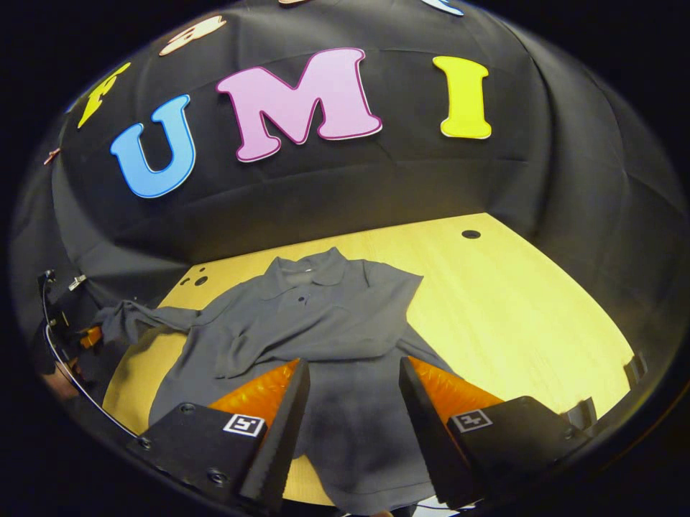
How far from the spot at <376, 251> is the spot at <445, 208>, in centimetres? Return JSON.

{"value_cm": 27.4}

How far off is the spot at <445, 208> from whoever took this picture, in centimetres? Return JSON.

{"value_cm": 63.5}

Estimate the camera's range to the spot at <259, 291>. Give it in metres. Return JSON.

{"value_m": 0.528}

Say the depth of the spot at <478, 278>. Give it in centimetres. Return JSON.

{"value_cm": 40.1}

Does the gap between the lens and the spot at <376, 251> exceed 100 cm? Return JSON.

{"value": false}

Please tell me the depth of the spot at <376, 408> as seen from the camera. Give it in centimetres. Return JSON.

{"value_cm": 23.0}

